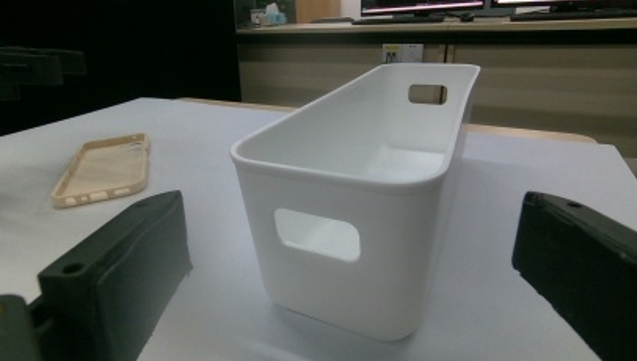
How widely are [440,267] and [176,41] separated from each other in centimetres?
162.1

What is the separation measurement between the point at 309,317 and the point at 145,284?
138 mm

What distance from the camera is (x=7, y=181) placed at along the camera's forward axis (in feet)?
1.237

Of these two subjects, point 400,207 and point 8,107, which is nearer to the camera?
point 400,207

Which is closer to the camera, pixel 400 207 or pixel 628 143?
pixel 400 207

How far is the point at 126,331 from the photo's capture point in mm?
63

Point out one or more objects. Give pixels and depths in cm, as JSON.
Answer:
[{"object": "bin", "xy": [355, 187], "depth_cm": 12.7}]

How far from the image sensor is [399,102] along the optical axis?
1.217ft

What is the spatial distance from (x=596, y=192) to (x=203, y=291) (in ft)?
1.091

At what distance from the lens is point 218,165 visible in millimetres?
385

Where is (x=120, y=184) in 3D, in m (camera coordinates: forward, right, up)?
(0.355, -0.208, -0.004)

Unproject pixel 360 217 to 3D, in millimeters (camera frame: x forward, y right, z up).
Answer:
(134, 16, -14)

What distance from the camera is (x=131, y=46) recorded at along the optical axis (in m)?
1.527

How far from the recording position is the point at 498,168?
34.4 centimetres

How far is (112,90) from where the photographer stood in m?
1.489

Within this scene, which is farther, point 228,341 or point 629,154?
point 629,154

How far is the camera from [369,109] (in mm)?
335
